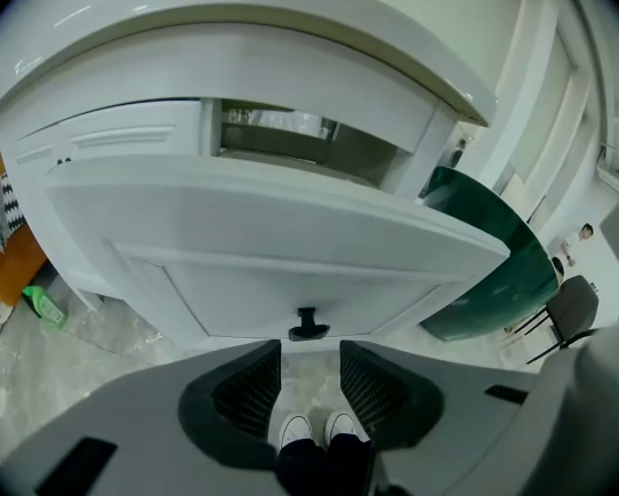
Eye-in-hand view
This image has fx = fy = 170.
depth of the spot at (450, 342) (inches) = 27.5
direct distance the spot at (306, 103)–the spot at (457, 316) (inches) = 35.6
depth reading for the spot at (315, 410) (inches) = 15.3
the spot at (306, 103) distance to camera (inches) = 6.4
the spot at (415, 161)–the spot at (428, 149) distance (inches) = 1.1
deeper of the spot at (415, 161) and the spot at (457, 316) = spot at (457, 316)
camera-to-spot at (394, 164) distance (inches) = 10.0
